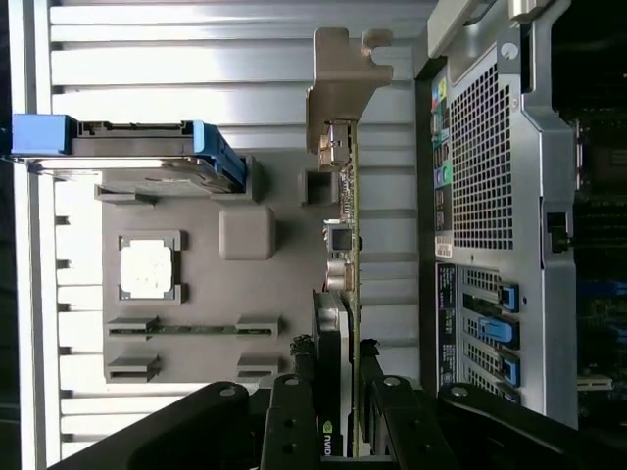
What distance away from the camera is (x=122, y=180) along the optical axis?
0.790 ft

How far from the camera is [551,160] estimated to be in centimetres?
18.5

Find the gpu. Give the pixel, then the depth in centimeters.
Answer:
(342, 245), 15.0 centimeters

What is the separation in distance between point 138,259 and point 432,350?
0.872 ft

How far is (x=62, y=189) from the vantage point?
34.8 centimetres

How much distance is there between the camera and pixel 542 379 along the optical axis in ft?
0.616

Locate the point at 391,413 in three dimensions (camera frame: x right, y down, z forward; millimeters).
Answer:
(18, 41, 90)

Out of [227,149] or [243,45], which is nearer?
[227,149]

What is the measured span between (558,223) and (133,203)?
0.308m

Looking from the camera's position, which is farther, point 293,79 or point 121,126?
point 293,79

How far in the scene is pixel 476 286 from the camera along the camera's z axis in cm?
30.1

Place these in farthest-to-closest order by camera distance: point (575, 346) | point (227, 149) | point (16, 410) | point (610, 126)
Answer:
1. point (16, 410)
2. point (610, 126)
3. point (227, 149)
4. point (575, 346)

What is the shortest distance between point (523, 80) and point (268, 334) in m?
0.250

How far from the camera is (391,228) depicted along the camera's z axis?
35.2cm

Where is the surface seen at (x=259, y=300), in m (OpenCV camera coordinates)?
(-0.048, 0.054, 0.345)

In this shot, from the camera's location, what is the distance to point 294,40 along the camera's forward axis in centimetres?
35.0

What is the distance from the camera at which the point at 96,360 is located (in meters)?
0.350

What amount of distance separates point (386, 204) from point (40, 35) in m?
0.350
